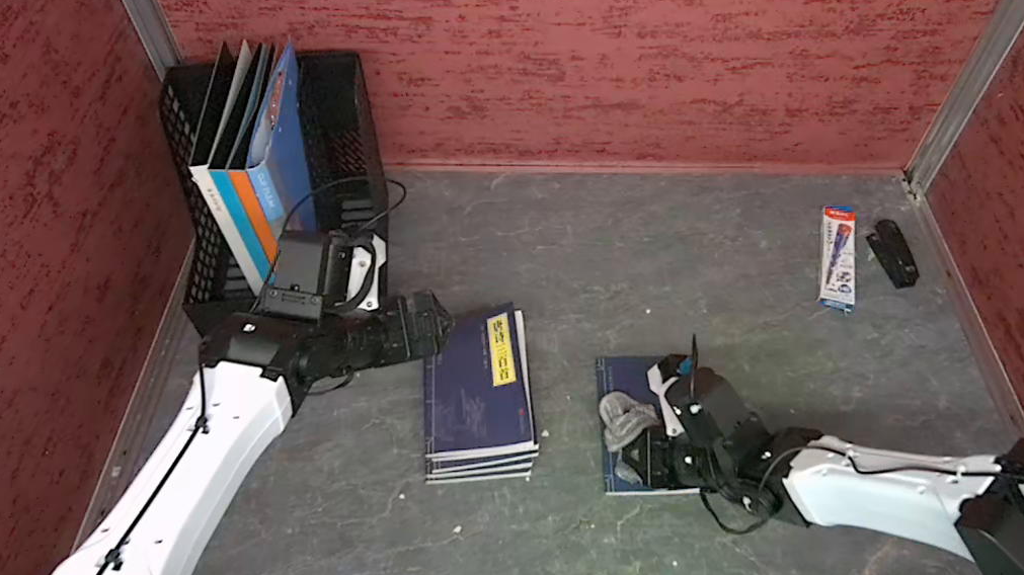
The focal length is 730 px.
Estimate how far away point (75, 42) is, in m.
0.886
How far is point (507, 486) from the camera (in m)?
0.894
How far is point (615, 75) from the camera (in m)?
1.108
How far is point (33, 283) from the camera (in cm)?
81.7
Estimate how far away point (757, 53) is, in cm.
107.9
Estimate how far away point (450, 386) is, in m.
0.927
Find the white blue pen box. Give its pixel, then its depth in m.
(837, 221), 1.156 m
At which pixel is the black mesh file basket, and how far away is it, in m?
(351, 169), 1.158 m
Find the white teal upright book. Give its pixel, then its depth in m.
(222, 172), 0.802 m
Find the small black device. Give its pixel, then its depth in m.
(886, 242), 1.097 m
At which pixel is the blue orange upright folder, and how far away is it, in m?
(282, 160), 0.836 m
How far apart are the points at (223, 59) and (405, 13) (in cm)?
25.0
